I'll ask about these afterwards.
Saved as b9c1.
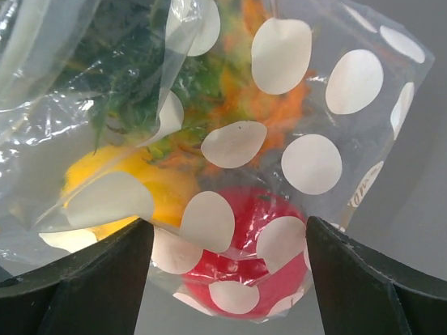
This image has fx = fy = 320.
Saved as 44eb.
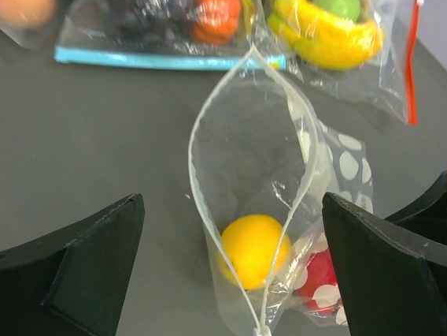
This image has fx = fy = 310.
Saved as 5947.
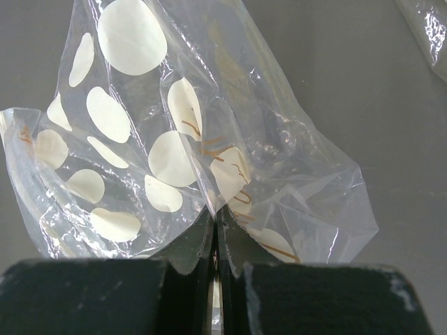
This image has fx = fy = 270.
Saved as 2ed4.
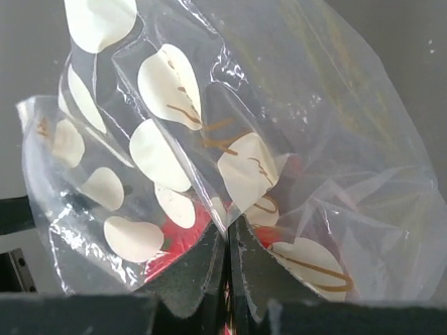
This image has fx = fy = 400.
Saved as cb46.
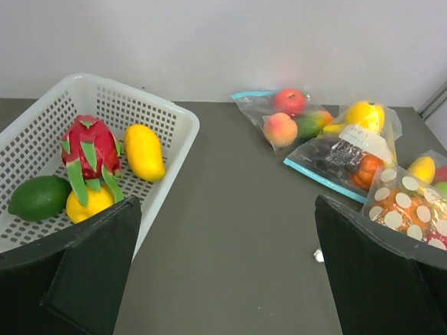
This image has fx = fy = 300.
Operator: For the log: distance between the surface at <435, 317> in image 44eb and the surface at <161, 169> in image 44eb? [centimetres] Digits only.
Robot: 29.4
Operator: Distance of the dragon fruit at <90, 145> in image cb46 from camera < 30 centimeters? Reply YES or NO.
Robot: NO
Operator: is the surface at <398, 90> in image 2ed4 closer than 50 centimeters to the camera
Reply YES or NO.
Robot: YES
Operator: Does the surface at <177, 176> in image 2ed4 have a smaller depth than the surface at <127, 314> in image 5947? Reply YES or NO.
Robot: NO
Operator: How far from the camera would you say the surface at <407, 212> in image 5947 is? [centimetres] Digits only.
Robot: 18.2
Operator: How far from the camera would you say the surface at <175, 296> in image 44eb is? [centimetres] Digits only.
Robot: 30.6
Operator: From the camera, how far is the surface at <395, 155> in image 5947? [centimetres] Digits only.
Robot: 18.3
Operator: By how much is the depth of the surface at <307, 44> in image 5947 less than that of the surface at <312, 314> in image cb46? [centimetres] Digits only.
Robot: 29.5
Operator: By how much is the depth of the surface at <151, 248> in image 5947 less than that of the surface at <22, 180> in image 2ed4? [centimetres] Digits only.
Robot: 21.6
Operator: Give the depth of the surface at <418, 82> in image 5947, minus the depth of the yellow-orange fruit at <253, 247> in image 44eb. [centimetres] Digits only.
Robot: -9.9
